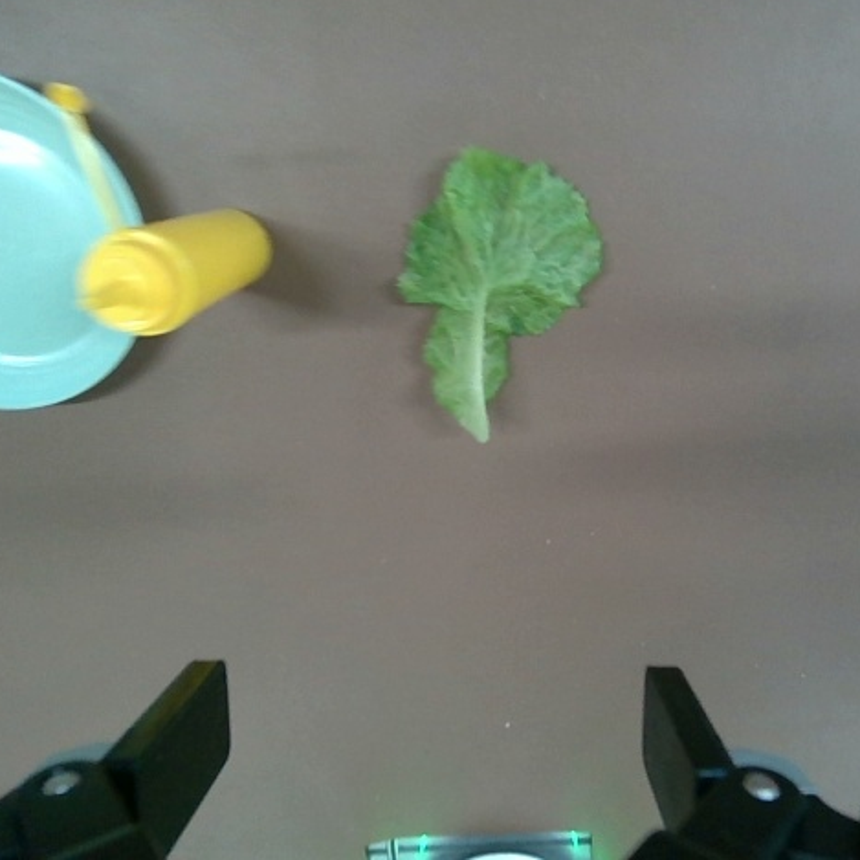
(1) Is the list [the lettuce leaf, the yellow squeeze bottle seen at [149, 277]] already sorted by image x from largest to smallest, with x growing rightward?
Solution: Yes
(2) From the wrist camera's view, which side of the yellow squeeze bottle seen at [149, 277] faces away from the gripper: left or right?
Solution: Left
